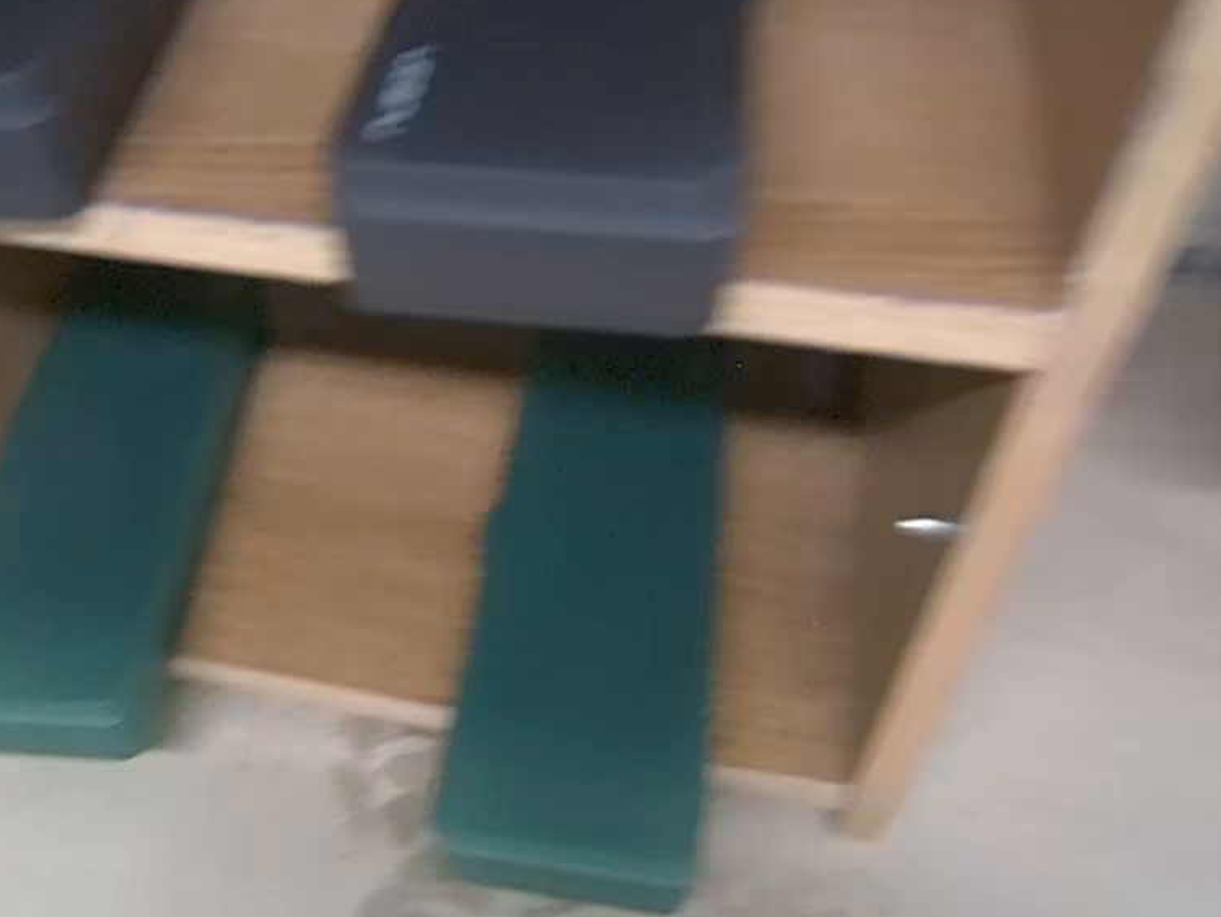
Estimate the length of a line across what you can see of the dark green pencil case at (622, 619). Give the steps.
Physical size ≈ 6.9 cm
Opposite edges: (478, 600), (717, 633)
Size in pixels = √((717 − 478)² + (633 − 600)²) = 241 px
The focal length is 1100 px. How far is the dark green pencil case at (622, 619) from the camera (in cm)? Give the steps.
Distance = focal length × physical size / size in pixels = 1100 × 6.9 / 241 = 31.5 cm
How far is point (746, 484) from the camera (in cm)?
37.9
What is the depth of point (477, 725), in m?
0.296
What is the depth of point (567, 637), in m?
0.314
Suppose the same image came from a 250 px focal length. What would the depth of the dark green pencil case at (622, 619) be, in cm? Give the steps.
Distance = focal length × physical size / size in pixels = 250 × 6.9 / 241 = 7.2 cm
